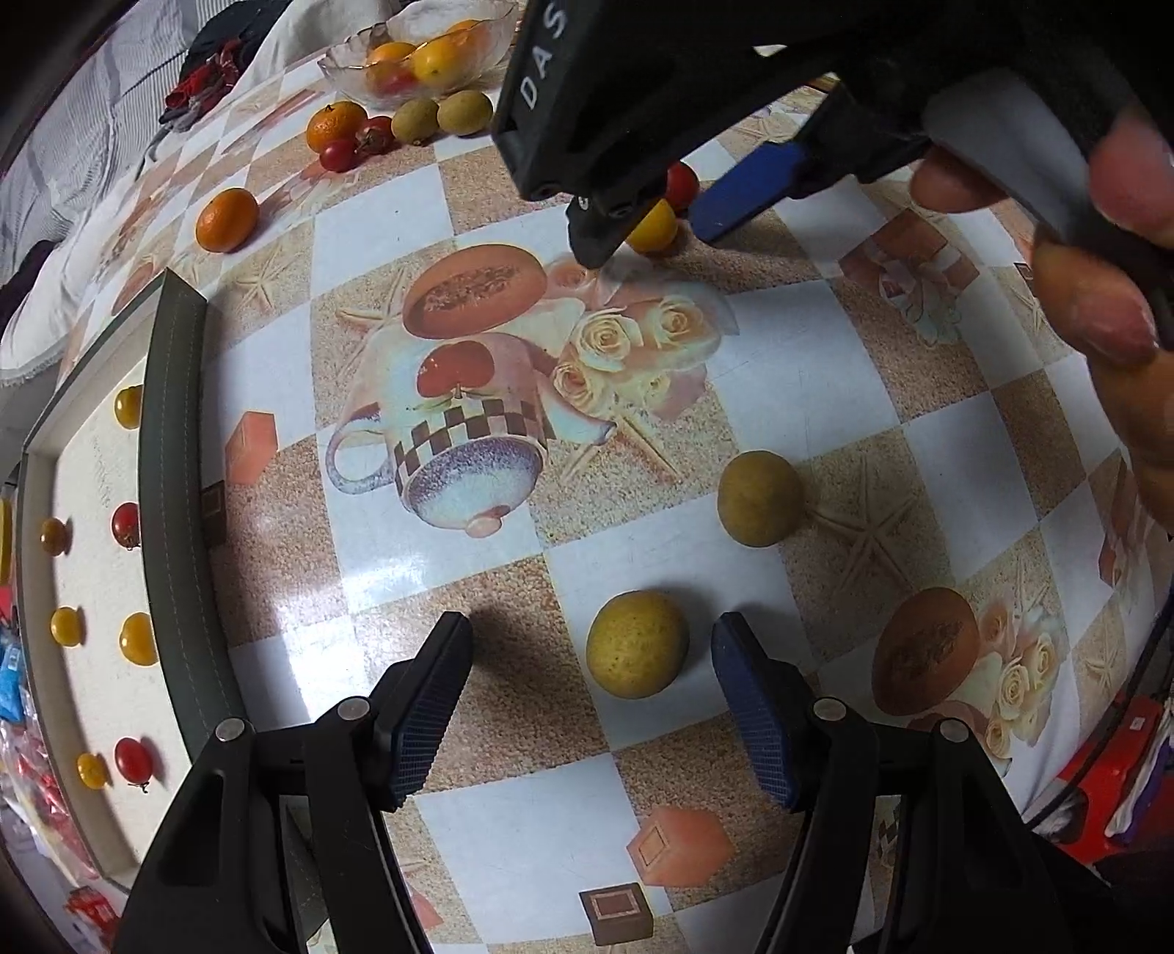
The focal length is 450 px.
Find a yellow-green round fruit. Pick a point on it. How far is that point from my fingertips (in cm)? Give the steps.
Where the fingertips would meet: pixel (590, 619), depth ≈ 13.1 cm
Yellow-green round fruit: pixel (637, 641), depth ≈ 10.1 cm
Ahead = object depth − fingertip depth = 10.1 − 13.1 = -3.0 cm
Right of the fingertips ≈ 1.1 cm
Down from the fingertips ≈ -0.2 cm
Straight-line distance = √(ahead² + right² + down²) = √((-3.0)² + 1.1² + (-0.2)²) = 3.2 cm
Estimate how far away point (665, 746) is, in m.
0.116
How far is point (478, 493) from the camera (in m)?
0.132
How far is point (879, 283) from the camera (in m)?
0.145
